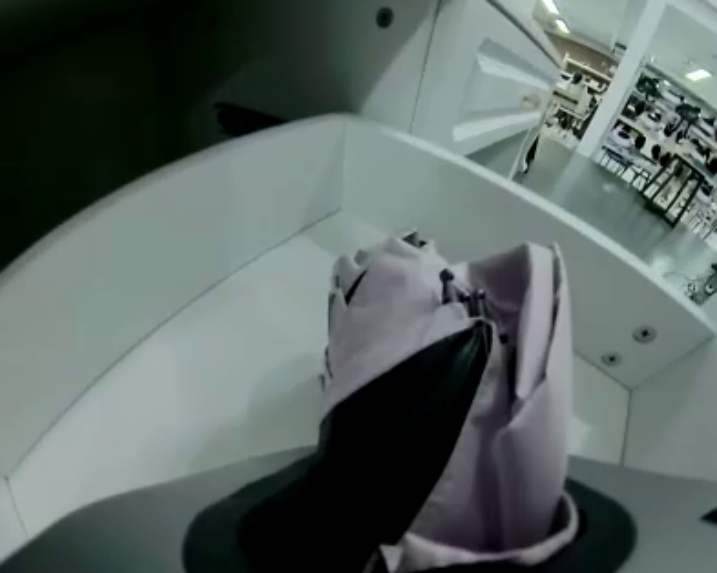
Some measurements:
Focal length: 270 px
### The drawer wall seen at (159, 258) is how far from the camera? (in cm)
14.5 centimeters

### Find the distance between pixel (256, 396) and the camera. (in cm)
14.0 centimeters

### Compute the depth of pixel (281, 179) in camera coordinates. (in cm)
18.4 centimeters

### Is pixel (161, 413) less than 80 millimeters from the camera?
no

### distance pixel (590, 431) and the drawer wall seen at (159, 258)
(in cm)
28.1 centimeters

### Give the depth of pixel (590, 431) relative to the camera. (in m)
0.122 meters

